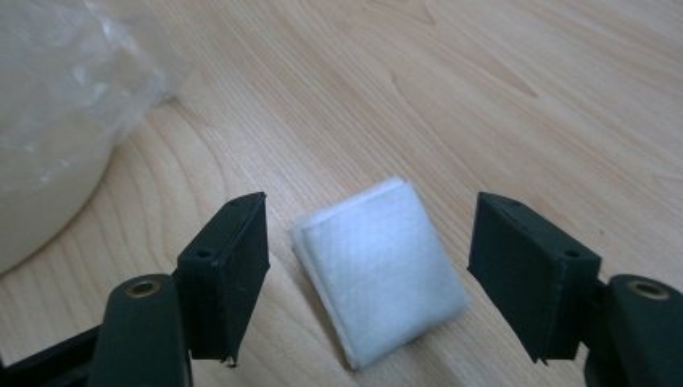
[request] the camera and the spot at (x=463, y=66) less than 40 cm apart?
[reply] yes
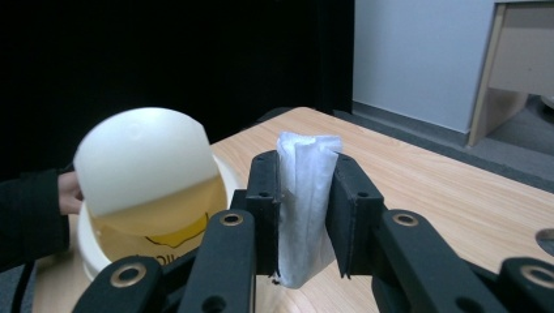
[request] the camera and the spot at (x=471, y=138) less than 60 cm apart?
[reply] no
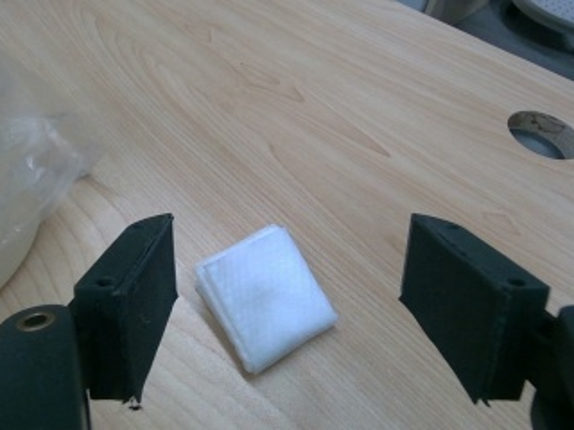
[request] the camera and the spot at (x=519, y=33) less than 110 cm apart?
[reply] no
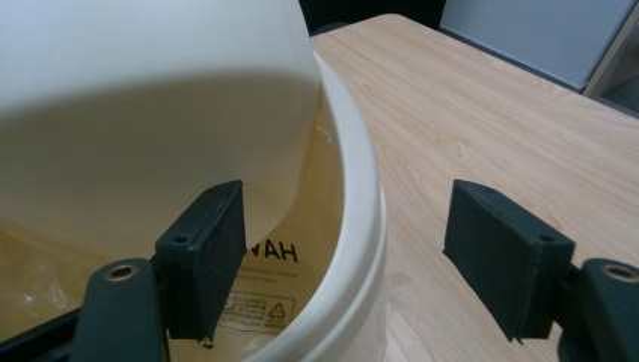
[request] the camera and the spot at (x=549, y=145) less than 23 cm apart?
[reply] no
